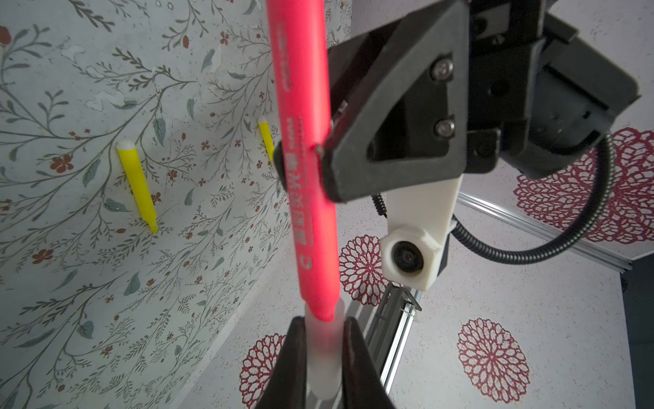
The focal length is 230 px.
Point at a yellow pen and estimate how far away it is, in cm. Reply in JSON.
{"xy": [126, 147], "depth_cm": 24.3}
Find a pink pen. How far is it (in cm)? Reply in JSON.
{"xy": [296, 17], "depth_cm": 5.3}
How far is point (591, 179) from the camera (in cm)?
60.0
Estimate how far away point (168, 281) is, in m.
0.37
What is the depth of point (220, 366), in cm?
59.6
